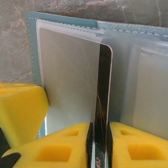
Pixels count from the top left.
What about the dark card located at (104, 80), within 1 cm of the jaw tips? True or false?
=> false
